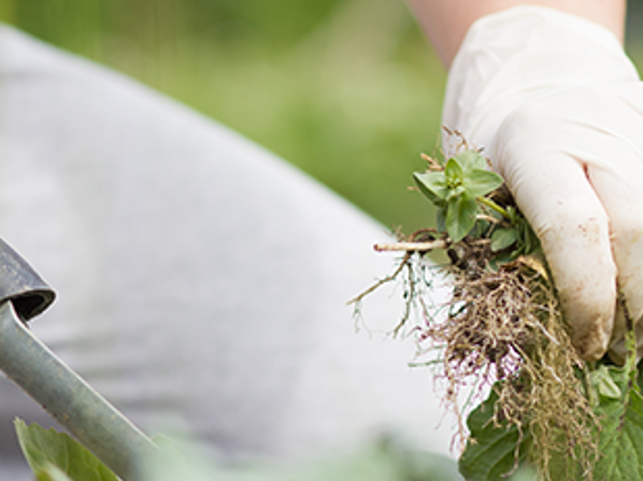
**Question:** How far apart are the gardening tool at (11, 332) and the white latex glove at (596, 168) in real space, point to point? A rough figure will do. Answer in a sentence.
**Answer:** I get 28 centimetres.

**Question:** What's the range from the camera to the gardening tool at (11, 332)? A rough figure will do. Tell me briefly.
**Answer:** Looks like 37 centimetres.

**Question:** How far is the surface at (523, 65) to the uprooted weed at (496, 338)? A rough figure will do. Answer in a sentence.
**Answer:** It's about 22 centimetres.

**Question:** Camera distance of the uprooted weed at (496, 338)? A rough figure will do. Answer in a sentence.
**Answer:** It's roughly 42 centimetres from the lens.

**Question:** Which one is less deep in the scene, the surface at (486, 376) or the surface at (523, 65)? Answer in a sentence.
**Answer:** That's the surface at (486, 376).

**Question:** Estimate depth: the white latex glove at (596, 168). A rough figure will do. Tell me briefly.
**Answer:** Around 46 centimetres.

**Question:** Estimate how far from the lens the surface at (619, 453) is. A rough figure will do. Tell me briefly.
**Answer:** Approximately 41 centimetres.

